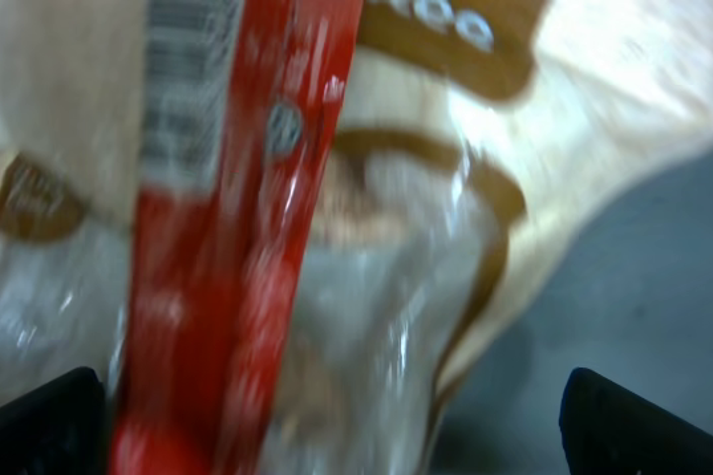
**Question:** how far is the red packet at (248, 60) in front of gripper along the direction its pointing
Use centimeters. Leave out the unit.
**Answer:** 2.5

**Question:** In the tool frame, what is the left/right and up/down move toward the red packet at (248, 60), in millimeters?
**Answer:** left by 15, up by 66

